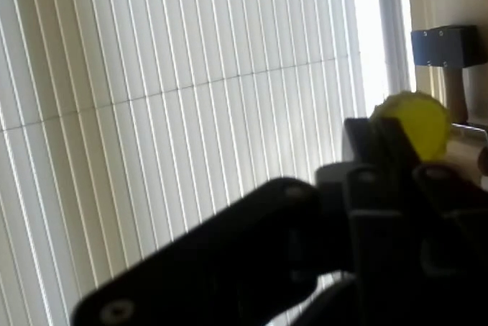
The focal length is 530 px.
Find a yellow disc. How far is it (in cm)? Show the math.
Position in the image: (422, 115)
Edges: (389, 96), (446, 144)
Size in the image = √((446 − 389)² + (144 − 96)²) = 75 px
Physical size ≈ 2.4 cm
Depth = focal length × physical size / size in the image = 530 × 2.4 / 75 = 17.0 cm
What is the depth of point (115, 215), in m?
0.678
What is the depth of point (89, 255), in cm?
67.3
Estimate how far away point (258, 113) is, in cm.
72.9
